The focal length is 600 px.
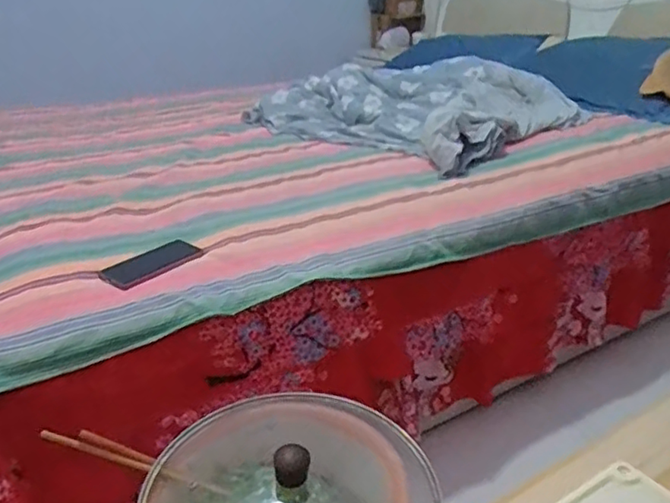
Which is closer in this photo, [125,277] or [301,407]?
[301,407]

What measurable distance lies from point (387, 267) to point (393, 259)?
1.9 centimetres

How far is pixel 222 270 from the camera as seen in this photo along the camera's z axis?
1001mm

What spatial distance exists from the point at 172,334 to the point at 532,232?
29.61 inches

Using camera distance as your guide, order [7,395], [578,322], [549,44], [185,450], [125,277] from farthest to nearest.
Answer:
[549,44], [578,322], [125,277], [7,395], [185,450]

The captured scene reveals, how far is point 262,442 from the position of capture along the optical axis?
0.770 meters

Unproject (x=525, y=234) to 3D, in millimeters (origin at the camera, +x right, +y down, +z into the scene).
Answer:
(390, -35, 1226)

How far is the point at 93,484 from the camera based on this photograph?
0.847 m

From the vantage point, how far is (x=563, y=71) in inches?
84.90

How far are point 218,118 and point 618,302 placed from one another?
50.56 inches

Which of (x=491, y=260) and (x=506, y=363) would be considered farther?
(x=506, y=363)

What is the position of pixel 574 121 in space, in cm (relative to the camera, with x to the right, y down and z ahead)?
(69.7, -37.9, 173.9)

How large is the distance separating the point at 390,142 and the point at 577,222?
20.17 inches

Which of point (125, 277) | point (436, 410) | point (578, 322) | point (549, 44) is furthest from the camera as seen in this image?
point (549, 44)

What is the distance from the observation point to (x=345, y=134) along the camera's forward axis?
1707 millimetres

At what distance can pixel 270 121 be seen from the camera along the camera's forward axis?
179.0cm

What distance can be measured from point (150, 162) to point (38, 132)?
1.947 feet

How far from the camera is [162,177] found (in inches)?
55.91

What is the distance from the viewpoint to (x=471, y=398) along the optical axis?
52.20 inches

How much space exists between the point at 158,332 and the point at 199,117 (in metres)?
1.199

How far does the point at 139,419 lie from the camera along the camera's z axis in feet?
2.953

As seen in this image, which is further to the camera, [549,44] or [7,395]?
[549,44]

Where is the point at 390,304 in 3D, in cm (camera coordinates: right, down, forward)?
(10.2, 9.7, 109.5)
